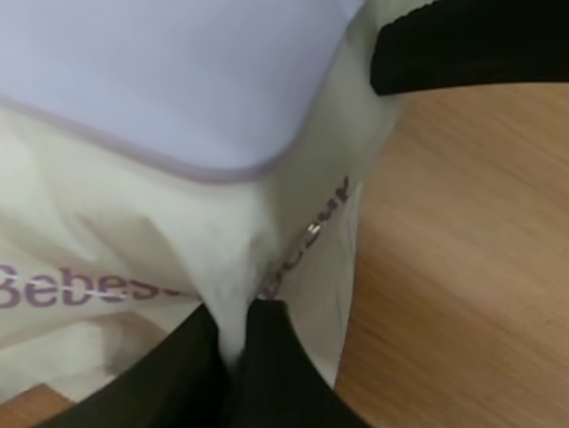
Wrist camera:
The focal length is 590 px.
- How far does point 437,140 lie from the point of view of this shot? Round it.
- 20 centimetres
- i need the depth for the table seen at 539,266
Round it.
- 18 centimetres
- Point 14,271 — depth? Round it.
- 12 centimetres
